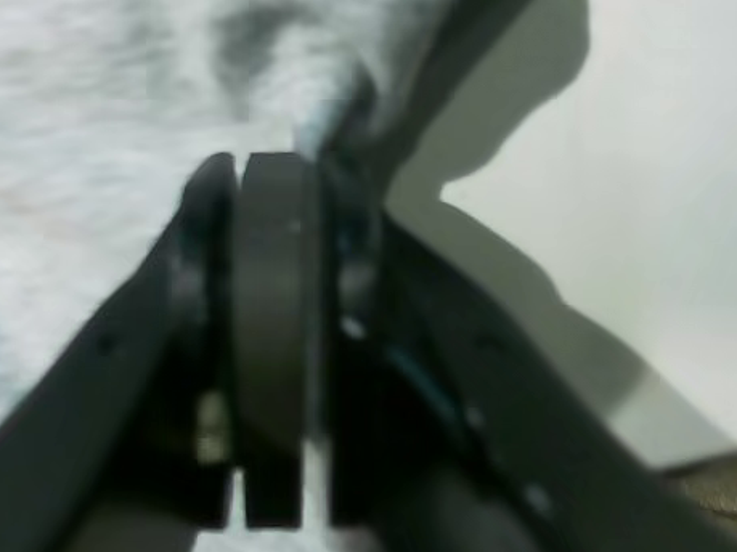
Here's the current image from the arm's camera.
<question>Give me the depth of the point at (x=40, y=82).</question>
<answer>14.4 centimeters</answer>
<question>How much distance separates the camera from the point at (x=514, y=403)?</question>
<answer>7.6 centimeters</answer>
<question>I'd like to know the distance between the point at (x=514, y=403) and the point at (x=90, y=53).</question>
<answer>9.6 centimeters</answer>
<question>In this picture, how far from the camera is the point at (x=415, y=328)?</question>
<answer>8.8 centimeters</answer>
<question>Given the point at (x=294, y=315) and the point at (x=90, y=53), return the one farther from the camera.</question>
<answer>the point at (x=90, y=53)</answer>
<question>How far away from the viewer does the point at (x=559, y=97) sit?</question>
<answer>12.8 centimeters</answer>
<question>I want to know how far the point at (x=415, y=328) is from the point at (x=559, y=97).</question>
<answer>5.6 centimeters</answer>
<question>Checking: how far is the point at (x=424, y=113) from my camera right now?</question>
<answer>13.3 centimeters</answer>
